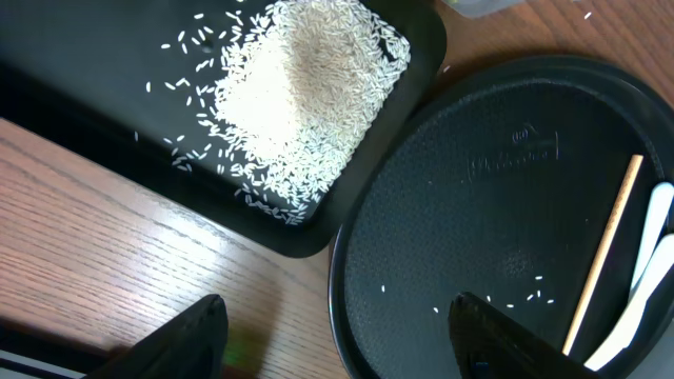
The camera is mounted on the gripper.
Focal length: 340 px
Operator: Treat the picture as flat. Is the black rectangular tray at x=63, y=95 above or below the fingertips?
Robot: The black rectangular tray at x=63, y=95 appears above the fingertips in the picture.
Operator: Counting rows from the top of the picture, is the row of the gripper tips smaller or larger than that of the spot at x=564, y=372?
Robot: The row number is smaller for the gripper tips.
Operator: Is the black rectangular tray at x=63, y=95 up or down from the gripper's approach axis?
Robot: In the gripper's own frame, the vertical direction toward the black rectangular tray at x=63, y=95 is up.
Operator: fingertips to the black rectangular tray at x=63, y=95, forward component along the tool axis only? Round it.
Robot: Along the gripper's pointing direction, the black rectangular tray at x=63, y=95 lies ahead of the fingertips by 15 cm.
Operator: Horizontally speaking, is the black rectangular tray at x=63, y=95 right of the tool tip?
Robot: no
